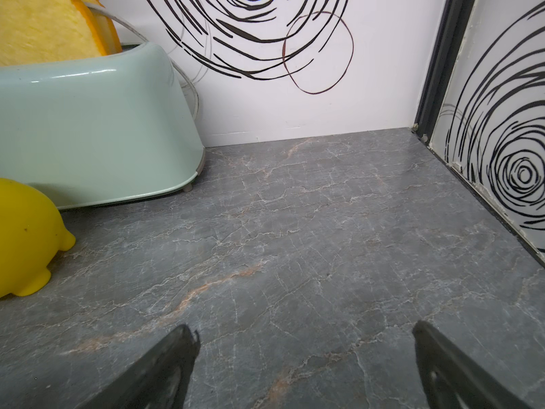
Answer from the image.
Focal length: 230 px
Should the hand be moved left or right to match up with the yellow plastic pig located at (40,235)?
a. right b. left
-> b.
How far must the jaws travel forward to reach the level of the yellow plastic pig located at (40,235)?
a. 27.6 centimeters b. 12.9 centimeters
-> b.
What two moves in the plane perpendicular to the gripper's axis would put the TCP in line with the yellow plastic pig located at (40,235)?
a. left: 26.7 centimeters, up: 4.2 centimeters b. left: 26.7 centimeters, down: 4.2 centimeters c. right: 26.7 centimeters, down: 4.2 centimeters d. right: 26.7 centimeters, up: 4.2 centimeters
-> b.
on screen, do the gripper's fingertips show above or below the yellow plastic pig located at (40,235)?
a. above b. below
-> b.
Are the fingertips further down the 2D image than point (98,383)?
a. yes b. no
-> b.
